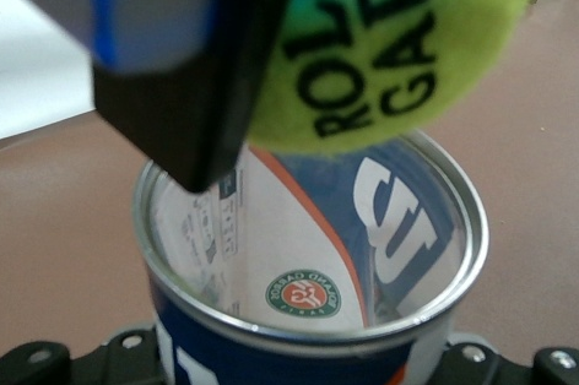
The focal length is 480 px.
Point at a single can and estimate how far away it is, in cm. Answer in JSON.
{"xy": [314, 298], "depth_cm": 15.1}
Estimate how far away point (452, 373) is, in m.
0.104
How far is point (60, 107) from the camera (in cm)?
46.3
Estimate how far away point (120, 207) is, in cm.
35.4
